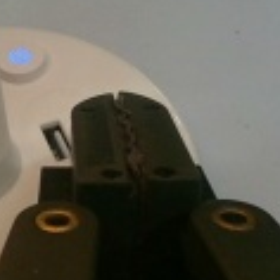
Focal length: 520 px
Prompt: need distance point (91,276) to the blue button @ (22,58)
(A) 44 millimetres
(B) 104 millimetres
(C) 68 millimetres
Response: (B)

Prompt: need distance point (15,84) to point (219,46)
(A) 142 millimetres
(B) 94 millimetres
Response: (B)

Prompt: need distance point (174,231) to point (228,124)
(A) 109 millimetres
(B) 243 millimetres
(C) 163 millimetres
(D) 362 millimetres
Response: (A)

Prompt: need distance point (271,157) to point (60,138)
(A) 37 millimetres
(B) 18 millimetres
(C) 75 millimetres
(D) 9 millimetres
Response: (C)

Prompt: Estimate the distance between the camera and point (228,124).
(A) 185 millimetres
(B) 118 millimetres
Response: (A)

